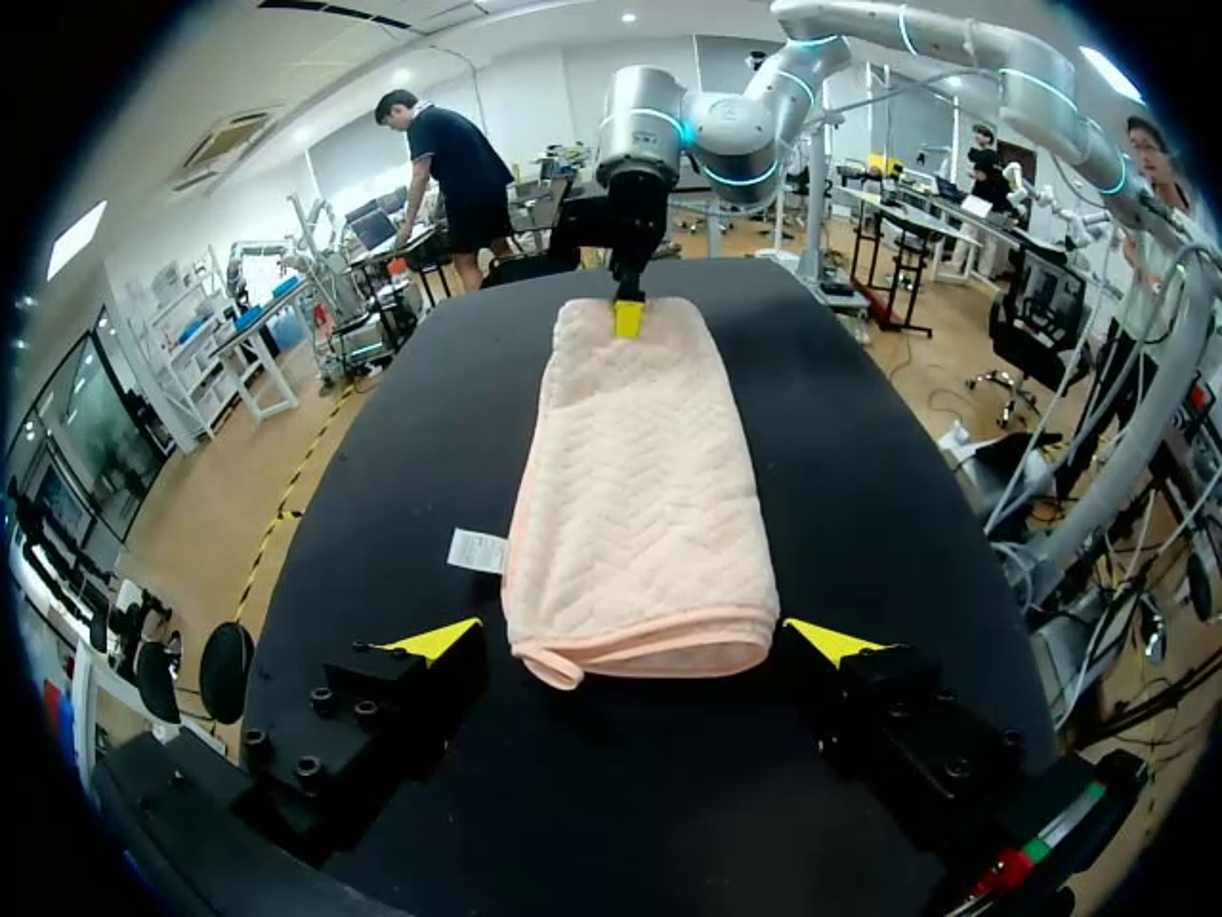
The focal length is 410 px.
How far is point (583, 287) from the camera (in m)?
0.62
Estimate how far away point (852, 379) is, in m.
0.39
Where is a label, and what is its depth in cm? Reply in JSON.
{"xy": [482, 553], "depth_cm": 27.5}
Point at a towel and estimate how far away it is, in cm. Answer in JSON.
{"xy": [638, 568], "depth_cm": 22.3}
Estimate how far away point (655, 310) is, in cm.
40.4
